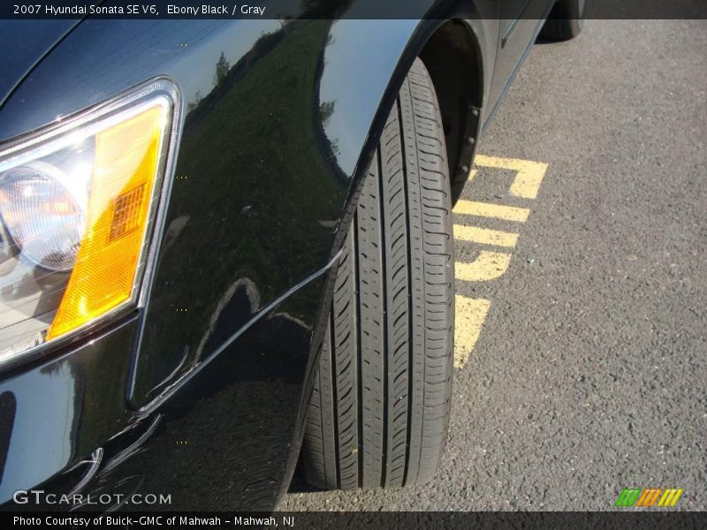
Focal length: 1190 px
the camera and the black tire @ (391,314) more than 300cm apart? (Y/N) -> N
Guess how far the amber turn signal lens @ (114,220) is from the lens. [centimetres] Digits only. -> 129
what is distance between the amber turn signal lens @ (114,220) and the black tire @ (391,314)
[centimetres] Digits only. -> 45
